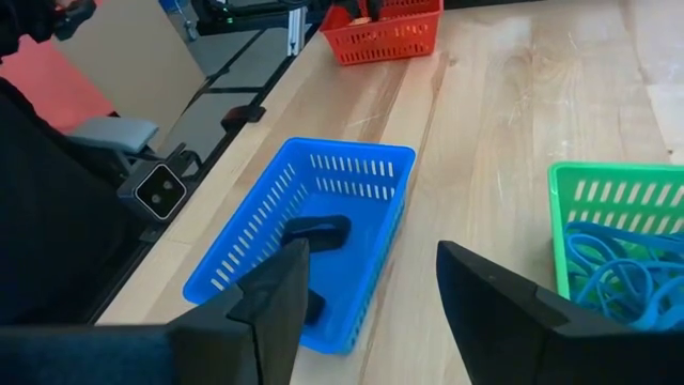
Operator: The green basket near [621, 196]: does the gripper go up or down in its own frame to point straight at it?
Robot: Down
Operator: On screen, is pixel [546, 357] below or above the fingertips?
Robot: Below
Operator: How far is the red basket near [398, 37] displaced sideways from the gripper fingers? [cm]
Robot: 5.8 cm to the right
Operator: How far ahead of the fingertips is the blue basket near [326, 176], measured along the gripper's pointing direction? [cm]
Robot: 19.5 cm
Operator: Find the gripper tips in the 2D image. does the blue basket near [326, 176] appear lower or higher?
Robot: Higher
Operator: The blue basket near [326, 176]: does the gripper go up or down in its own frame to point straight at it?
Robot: Down
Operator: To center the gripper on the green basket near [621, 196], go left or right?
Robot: Right
